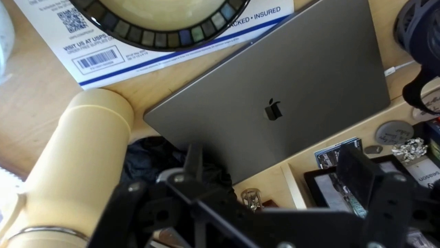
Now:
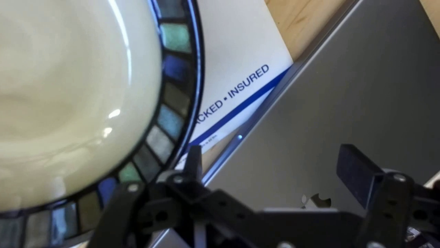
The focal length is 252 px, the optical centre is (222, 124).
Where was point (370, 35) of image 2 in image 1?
[338, 13]
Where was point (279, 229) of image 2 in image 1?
on the gripper
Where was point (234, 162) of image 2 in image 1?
[242, 58]
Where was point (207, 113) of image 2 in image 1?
[239, 22]
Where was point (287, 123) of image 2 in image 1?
[278, 47]
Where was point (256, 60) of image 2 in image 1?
[275, 2]
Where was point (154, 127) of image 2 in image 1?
[218, 12]
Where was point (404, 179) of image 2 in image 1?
on the gripper
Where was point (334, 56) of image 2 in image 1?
[315, 16]
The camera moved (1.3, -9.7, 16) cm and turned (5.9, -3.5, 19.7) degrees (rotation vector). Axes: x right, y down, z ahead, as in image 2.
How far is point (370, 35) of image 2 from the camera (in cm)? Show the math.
In image 1: (338, 13)
Lens distortion: small
Corrected for the turn = (338, 13) rotated by (-5.9, 3.5, -19.7) degrees = (311, 6)
Parallax in x = 311 - 370 = -59 px
Pixels from centre = 311 - 222 = 89 px
Depth = (focal length · move right - pixels from centre · move ahead) / parallax = (252 · 1.3 - 89 · 16) / (-59) = (327.6 - 1424) / (-59) = -1096.4 / (-59) = 18.6 cm
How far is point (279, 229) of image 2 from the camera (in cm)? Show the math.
In image 1: it moves with the camera, so can't triangulate
Depth by eye ≈ 8.0 cm
